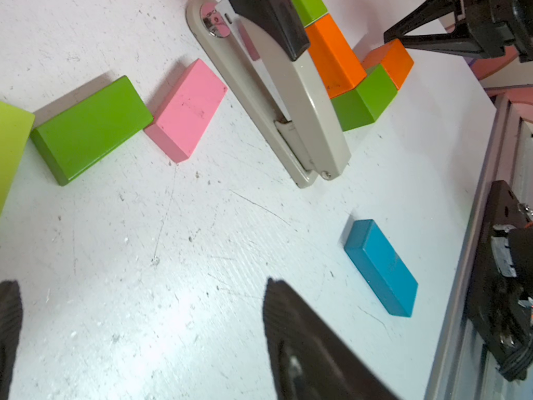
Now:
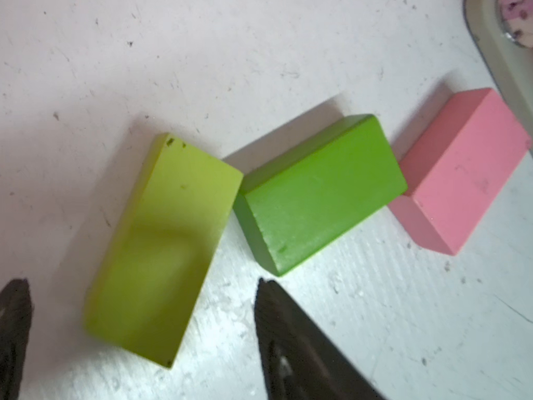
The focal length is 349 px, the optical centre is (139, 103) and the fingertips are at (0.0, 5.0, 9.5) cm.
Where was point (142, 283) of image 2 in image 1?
out of view
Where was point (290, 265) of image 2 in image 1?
[75, 175]
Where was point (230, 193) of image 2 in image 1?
[26, 127]
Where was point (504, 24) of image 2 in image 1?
[206, 24]
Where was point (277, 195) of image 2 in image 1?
[60, 127]
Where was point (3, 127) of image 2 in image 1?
out of view
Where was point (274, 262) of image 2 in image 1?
[65, 175]
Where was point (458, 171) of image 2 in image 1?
[184, 106]
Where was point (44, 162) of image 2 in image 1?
out of view
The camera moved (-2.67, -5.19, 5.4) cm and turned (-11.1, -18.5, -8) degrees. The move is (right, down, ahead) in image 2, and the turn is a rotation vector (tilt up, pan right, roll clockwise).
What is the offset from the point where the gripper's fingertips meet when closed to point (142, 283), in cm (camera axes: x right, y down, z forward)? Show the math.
Match in image 1: out of view, so can't triangulate
Estimated depth ≈ 10.4 cm
Right of the camera ≈ 0.1 cm
Down from the camera ≈ 5.0 cm
Offset = (right, down, depth) - fingertips = (0.1, 5.0, 10.4) - (0.0, 5.0, 9.5) = (0.1, 0.0, 0.9) cm
Would closing now pinch that exact spot? maybe
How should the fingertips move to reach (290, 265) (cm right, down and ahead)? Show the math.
Match in image 1: (75, 175)
Lens distortion: small
With the camera's turn undone = (75, 175) rotated by (11.1, 18.5, 8) degrees = (184, 104)
Shift in y = 104 - 265 = -161 px
Pixels from centre = 104 - 103 = 1 px
Depth = (focal length × move down - pixels from centre × move ahead) / shift = (349 × (-5.19) - 1 × 5.4) / (-161) = (-1811.31 - 5.4) / (-161) = -1816.71 / (-161) = 11.3 cm
Right of the camera ≈ 4.9 cm
Down from the camera ≈ 4.9 cm
Offset = (right, down, depth) - fingertips = (4.9, 4.9, 11.3) - (0.0, 5.0, 9.5) = (4.9, -0.1, 1.8) cm
Would closing now pinch that exact spot? no
